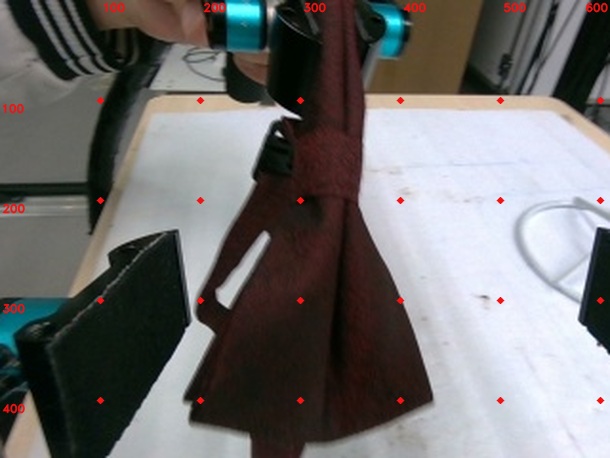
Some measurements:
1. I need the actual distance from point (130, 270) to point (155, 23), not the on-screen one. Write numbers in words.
Nineteen centimetres.
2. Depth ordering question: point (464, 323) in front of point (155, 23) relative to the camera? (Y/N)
N.
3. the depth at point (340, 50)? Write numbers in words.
Eleven centimetres.
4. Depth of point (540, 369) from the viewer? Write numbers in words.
Twenty-three centimetres.
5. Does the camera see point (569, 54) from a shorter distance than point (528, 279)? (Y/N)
N.
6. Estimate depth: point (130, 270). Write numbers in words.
Seven centimetres.
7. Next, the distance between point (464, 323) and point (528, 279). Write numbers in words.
Seven centimetres.
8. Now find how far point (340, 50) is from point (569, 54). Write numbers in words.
One hundred forty-eight centimetres.
